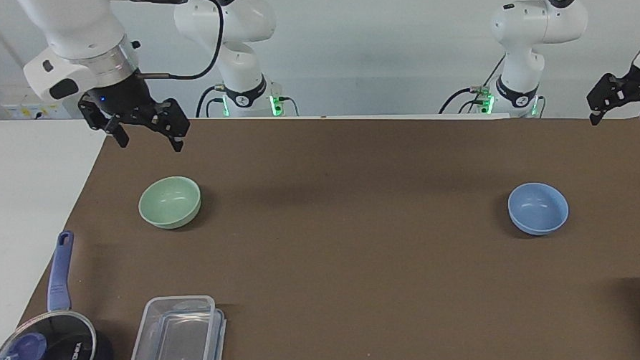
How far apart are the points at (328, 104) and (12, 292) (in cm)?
137.2
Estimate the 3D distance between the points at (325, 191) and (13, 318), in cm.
69.0
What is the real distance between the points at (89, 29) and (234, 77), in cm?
72.0
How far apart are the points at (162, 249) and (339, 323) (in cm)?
44.2
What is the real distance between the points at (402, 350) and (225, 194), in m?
0.571
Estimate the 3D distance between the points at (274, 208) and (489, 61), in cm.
121.4
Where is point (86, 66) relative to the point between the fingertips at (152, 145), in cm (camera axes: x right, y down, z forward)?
2.1, -7.2, -19.5
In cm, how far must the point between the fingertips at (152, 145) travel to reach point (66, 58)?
22.0
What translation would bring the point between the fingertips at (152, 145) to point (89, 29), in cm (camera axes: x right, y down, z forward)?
4.3, -10.7, -22.4
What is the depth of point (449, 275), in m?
0.969
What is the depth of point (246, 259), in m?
0.983
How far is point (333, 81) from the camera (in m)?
1.912
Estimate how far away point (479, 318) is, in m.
0.914
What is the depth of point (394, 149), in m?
1.182
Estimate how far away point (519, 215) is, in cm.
105.6
